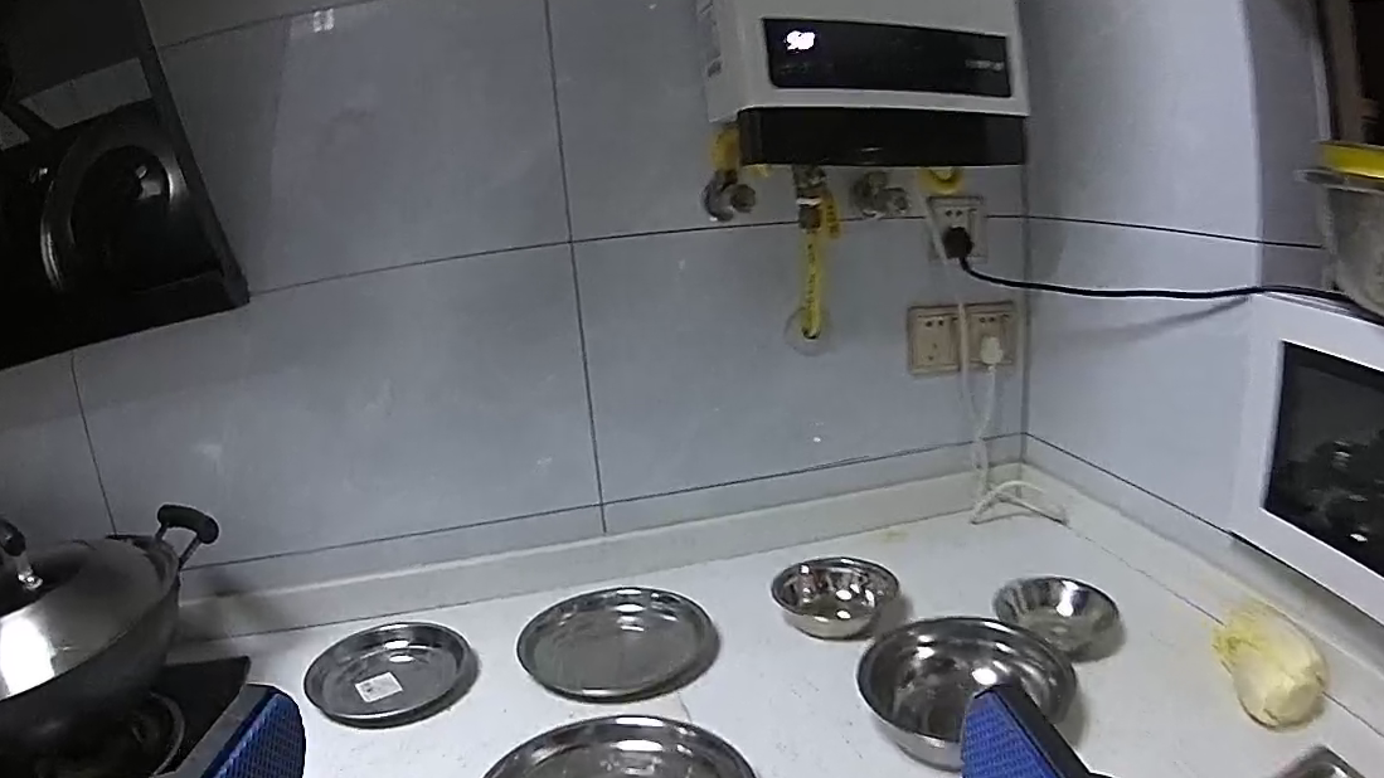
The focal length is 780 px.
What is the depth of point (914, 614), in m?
0.742
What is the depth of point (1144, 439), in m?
0.735
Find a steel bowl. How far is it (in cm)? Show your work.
Location: (821, 596)
Edges: (773, 597), (894, 597)
Span in the image = 894 − 773 = 121 px
Real span ≈ 12.2 cm
Distance from the camera = focal length × real span / span in the image = 780 × 12.2 / 121 = 78.6 cm
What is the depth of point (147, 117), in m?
0.592
